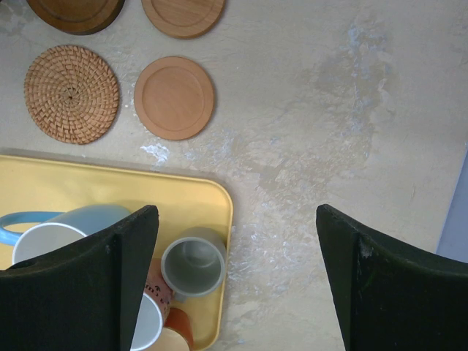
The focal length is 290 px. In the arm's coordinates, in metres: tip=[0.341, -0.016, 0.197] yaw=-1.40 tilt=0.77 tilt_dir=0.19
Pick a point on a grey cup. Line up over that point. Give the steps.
Grey cup: pixel (194, 264)
Spot straight below the gripper: (242, 172)
Error right in the picture ≈ -0.058 m
Error up in the picture ≈ -0.109 m
Picture right, in the arm's axes = (cos(yaw), sin(yaw)) = (cos(-1.40), sin(-1.40)) = (0.170, -0.985)
Picture up, in the arm's axes = (-sin(yaw), cos(yaw)) = (0.985, 0.170)
Move = error right * picture right + error up * picture up = -0.058 * (0.170, -0.985) + (-0.109) * (0.985, 0.170) = (-0.117, 0.039) m
Goal = tip + move = (0.341, -0.016) + (-0.117, 0.039) = (0.224, 0.023) m
Length of the move = sqrt((-0.117)^2 + 0.039^2) = 0.123 m
Lined up already (within 0.02 m)? 0.123 >= 0.02, so no
